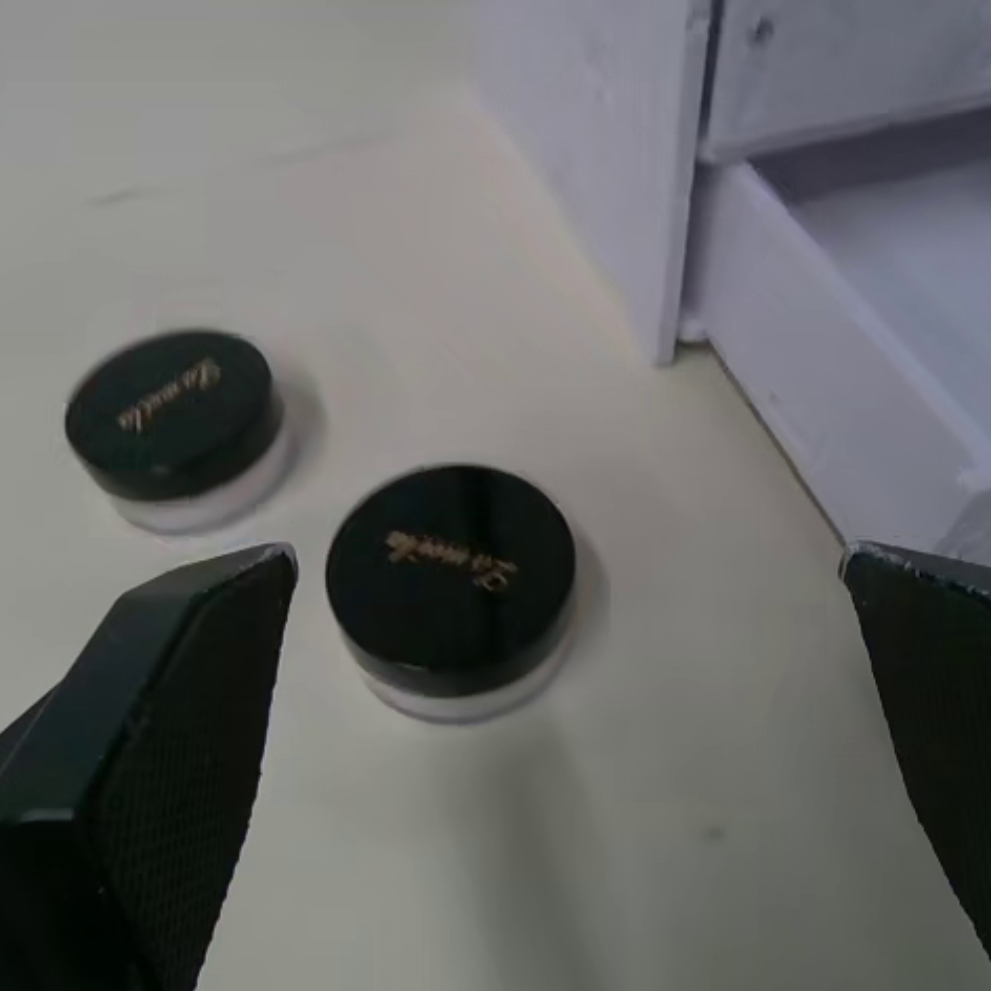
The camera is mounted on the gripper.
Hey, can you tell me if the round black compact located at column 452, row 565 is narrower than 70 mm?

Yes

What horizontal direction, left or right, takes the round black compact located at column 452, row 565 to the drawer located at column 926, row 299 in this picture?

right

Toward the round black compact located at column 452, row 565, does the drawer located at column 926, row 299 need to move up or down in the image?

down

